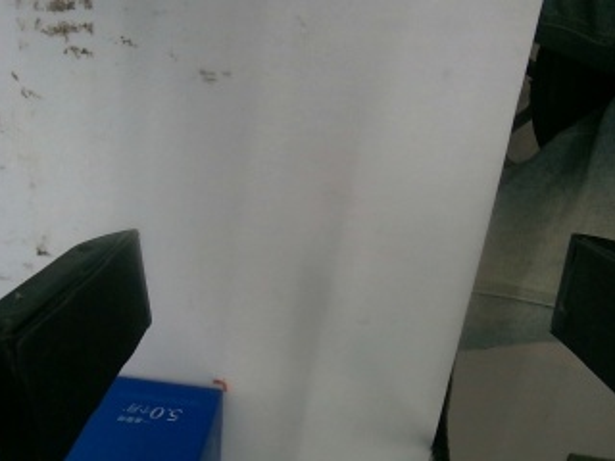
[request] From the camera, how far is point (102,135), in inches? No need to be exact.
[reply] 9 inches
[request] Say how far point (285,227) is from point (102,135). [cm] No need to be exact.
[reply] 11 centimetres
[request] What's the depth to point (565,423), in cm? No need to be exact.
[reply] 103 centimetres
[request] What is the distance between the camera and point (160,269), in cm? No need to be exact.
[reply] 25 centimetres
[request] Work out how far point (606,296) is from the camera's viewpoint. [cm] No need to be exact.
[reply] 8 centimetres
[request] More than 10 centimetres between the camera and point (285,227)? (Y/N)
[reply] Y
